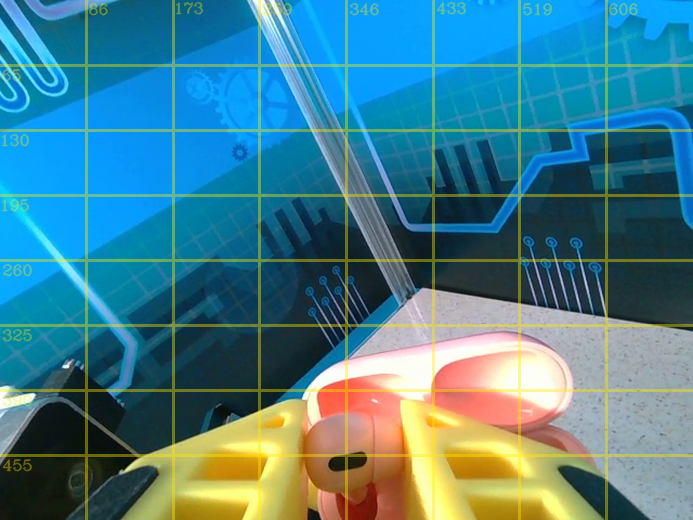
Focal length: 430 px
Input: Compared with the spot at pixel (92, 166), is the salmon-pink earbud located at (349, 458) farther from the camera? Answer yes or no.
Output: no
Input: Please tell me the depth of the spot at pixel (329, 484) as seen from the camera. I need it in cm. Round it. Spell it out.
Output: eight centimetres
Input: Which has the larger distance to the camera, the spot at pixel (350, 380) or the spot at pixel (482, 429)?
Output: the spot at pixel (350, 380)
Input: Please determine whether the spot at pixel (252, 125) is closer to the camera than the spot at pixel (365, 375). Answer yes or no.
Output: no
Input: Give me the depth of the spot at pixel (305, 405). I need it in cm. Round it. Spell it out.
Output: nine centimetres
